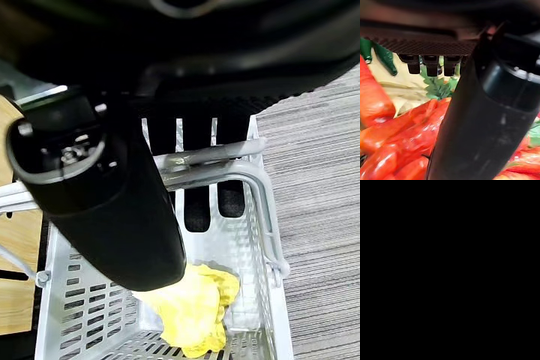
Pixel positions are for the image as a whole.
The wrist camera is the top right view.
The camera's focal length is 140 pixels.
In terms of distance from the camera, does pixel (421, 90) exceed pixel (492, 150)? Yes
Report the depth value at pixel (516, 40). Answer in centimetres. 5.4
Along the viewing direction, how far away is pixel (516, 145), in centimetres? 6.5
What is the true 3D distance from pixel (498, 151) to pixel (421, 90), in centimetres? 20.2
